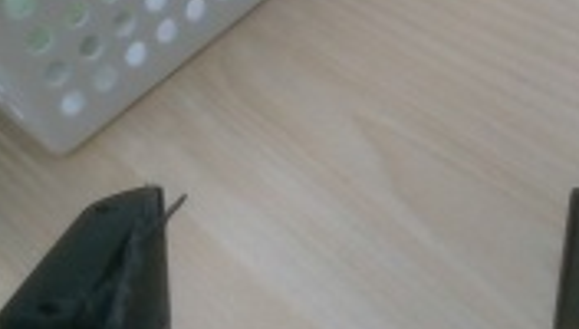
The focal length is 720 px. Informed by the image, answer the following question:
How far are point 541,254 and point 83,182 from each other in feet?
0.522

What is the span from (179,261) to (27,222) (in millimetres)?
60

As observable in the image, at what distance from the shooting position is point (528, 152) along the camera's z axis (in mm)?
242

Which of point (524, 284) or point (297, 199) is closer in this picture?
point (524, 284)

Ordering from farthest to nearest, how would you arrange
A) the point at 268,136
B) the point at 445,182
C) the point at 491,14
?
the point at 491,14
the point at 268,136
the point at 445,182

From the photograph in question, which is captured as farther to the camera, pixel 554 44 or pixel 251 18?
pixel 251 18

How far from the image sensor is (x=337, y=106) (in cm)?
26.5

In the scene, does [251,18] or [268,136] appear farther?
[251,18]

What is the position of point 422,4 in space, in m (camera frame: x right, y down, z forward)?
(0.054, -0.065, 0.292)

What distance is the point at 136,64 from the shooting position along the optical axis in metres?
0.266

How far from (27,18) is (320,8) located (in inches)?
4.88

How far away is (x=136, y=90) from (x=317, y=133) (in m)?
0.072

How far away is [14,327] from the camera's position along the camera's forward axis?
0.219ft

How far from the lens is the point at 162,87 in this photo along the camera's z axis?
28.3 centimetres

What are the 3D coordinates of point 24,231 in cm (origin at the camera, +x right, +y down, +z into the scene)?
(-9.3, 2.4, 25.1)

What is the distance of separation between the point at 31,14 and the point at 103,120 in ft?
0.194

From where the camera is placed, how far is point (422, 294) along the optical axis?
0.217 metres

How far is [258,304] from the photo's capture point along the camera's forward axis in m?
0.222

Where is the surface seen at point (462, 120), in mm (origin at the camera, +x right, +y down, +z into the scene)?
(61, -16, 254)

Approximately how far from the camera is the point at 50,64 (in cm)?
23.7

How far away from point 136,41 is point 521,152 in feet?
0.462

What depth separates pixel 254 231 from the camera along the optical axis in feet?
0.782

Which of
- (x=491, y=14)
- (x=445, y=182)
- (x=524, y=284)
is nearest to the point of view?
(x=524, y=284)
